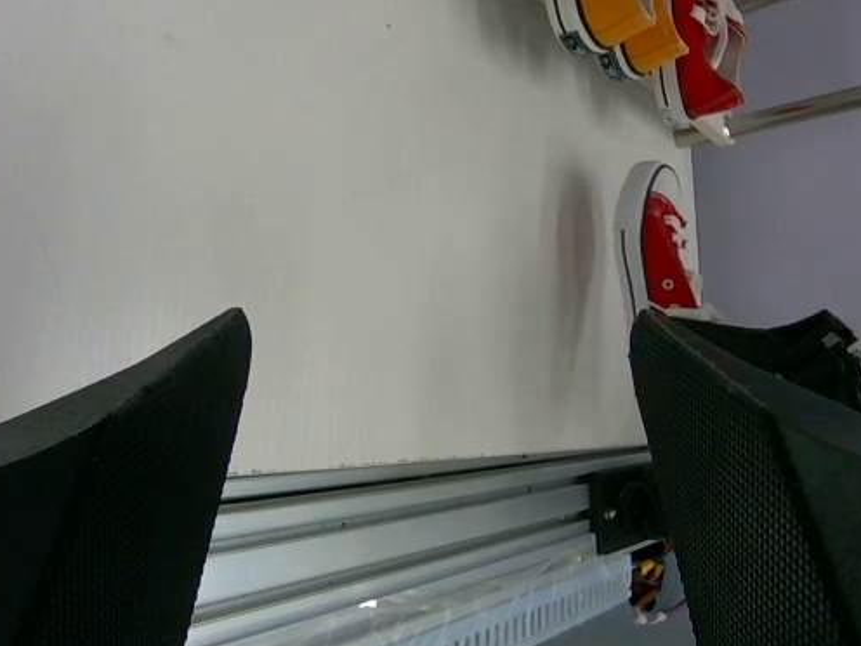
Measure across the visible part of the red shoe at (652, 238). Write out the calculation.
Real size ~ 6.2 cm
Opposite edges: (617, 245), (686, 233)
Size in pixels = sqrt((686 - 617)**2 + (245 - 233)**2) = 70 px
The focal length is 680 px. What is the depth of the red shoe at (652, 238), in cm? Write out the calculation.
Distance = focal length * real size / size in pixels = 680 * 6.2 / 70 = 60.2 cm
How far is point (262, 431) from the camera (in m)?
0.359
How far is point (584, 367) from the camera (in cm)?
62.3
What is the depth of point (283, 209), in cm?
38.6
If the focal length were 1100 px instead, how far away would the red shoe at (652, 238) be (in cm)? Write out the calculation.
Distance = focal length * real size / size in pixels = 1100 * 6.2 / 70 = 97.4 cm
